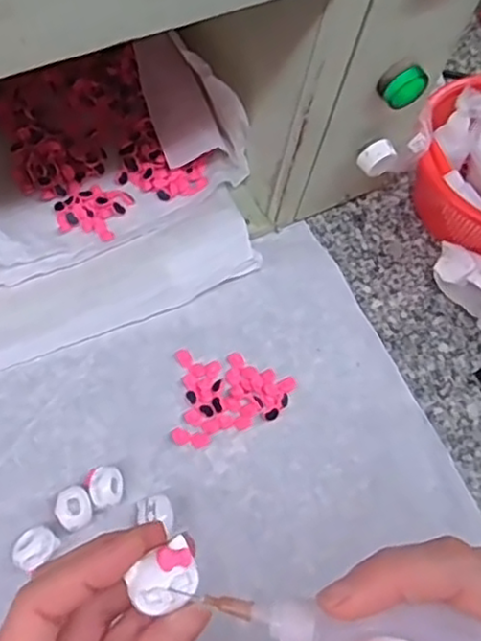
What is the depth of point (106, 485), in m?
0.403
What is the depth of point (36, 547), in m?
0.385
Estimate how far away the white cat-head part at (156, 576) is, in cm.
23.7
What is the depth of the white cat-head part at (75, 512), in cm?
40.3
